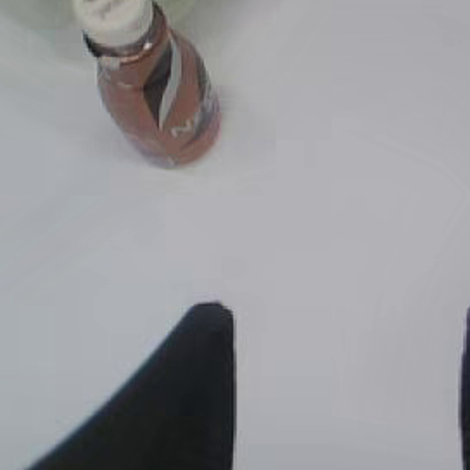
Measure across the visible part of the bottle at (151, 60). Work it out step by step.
True size ≈ 5.0 cm
Opposite edges: (101, 94), (184, 38)
Size in the image = sqrt((184 - 101)^2 + (94 - 38)^2) = 100 px
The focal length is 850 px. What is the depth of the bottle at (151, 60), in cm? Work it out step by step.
Distance = focal length * true size / size in the image = 850 * 5.0 / 100 = 42.5 cm
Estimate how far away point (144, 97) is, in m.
0.42
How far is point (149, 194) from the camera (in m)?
0.51
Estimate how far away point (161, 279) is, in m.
0.49
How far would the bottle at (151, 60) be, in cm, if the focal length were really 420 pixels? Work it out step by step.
Distance = focal length * true size / size in the image = 420 * 5.0 / 100 = 21.0 cm
